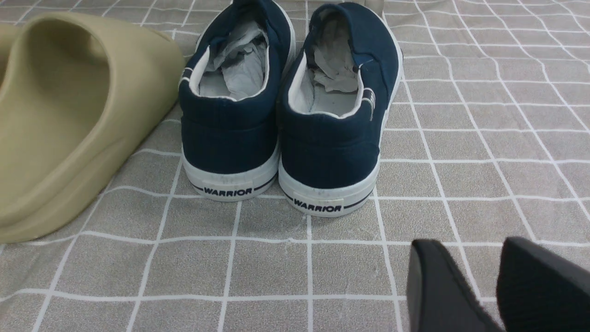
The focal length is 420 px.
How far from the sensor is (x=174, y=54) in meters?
0.396

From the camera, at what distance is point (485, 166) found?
0.342 m

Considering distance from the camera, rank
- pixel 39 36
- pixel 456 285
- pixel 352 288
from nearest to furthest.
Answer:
pixel 456 285 → pixel 352 288 → pixel 39 36

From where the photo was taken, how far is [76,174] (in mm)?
288

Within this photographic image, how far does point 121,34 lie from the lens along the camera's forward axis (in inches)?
13.35

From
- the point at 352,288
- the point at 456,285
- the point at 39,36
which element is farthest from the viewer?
the point at 39,36

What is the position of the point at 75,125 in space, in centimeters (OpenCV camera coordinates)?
(-18.8, -4.0, 34.7)

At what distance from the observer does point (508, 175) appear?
1.097ft

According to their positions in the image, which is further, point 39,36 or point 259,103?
point 39,36

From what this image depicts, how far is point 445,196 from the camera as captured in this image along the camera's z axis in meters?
0.316

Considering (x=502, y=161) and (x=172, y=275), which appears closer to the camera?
(x=172, y=275)

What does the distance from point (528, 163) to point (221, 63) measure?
0.861ft

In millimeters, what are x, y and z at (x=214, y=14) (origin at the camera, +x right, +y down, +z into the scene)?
(-116, -206, 543)

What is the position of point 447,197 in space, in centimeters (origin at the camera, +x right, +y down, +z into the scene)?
(10.8, 1.8, 31.6)

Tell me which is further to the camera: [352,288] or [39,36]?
[39,36]

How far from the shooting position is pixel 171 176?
32.7cm

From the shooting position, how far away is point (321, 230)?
0.953ft

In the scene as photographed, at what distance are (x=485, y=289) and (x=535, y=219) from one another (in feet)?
0.258

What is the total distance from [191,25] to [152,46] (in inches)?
6.53

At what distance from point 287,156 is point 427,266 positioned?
0.193 metres

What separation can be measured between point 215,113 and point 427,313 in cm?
20.5

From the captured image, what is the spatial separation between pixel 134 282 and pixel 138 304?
0.63 inches

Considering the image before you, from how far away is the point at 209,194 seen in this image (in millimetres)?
306
